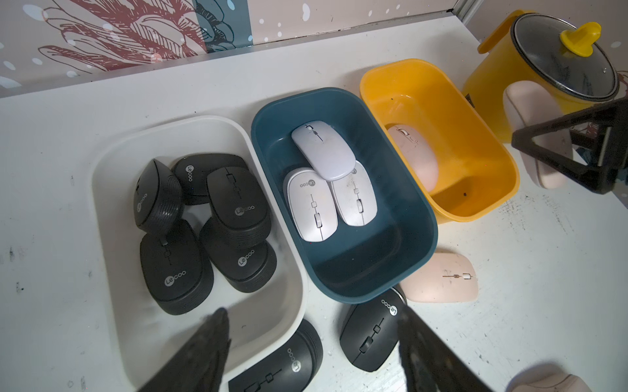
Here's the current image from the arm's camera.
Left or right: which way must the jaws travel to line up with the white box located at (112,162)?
left
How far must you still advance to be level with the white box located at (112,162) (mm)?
162 mm
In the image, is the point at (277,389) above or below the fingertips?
below
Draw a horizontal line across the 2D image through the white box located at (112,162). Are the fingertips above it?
no
